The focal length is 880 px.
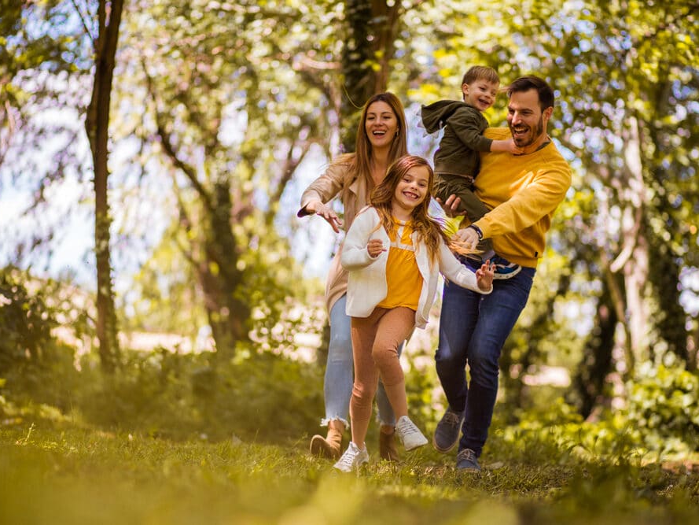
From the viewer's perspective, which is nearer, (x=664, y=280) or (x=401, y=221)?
(x=401, y=221)

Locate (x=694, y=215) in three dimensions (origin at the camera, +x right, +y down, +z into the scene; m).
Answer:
(4.48, -0.61, 11.32)

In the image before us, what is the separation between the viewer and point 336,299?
15.9 feet

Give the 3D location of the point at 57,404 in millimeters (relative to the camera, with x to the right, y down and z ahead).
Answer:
(-2125, 1038, 6502)

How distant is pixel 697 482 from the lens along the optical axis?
4625mm

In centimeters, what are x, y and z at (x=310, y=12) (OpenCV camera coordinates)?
(-47, -297, 1051)

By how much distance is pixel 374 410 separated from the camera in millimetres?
6736

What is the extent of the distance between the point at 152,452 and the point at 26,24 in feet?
13.9

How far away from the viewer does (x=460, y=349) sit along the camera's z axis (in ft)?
15.2

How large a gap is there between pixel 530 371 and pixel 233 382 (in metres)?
9.62

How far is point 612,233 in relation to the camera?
43.4 feet

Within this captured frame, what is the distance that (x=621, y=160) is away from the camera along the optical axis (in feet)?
40.4

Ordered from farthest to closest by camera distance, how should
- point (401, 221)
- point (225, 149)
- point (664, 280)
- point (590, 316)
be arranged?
1. point (590, 316)
2. point (225, 149)
3. point (664, 280)
4. point (401, 221)

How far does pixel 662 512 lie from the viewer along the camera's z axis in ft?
8.92

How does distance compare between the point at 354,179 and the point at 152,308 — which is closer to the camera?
the point at 354,179

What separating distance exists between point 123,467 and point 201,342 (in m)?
5.93

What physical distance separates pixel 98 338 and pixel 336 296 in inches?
116

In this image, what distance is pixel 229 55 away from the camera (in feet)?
38.1

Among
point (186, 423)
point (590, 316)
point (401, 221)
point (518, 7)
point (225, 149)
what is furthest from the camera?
point (590, 316)

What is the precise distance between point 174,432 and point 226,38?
657 centimetres

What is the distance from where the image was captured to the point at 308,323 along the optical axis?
8031mm

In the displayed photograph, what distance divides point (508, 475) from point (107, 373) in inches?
142

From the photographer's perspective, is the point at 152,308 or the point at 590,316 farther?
the point at 590,316
